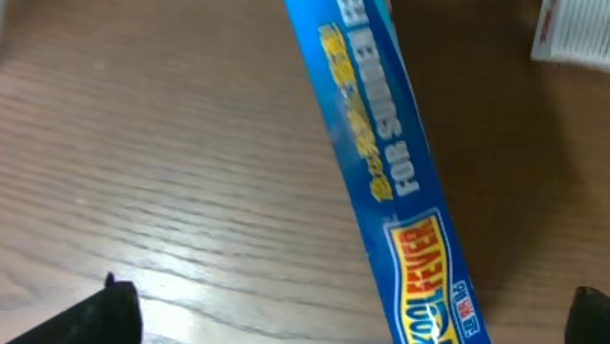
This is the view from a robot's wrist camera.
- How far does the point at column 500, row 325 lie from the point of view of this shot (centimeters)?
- 21.4 cm
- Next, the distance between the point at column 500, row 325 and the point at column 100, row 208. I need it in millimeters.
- 193 mm
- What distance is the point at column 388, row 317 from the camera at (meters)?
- 0.122 m
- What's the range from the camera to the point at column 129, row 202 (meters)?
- 0.241 m
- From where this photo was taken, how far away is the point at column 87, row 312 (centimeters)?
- 8.3 cm
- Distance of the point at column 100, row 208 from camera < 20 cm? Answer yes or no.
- no
